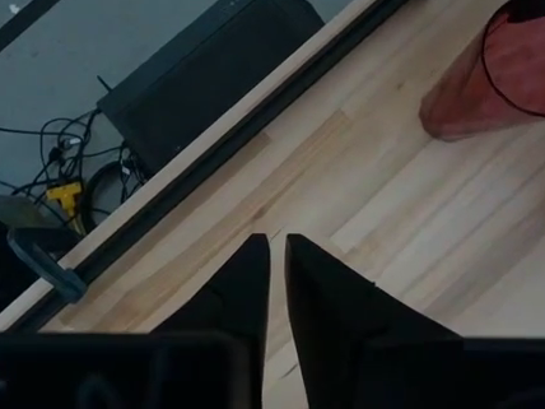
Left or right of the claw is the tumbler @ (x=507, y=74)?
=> right
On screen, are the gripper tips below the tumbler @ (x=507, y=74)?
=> yep
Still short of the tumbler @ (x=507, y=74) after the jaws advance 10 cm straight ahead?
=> yep
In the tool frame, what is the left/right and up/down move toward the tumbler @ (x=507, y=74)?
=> 17.0 cm right, then 3.2 cm up
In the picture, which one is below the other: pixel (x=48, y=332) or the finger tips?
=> pixel (x=48, y=332)
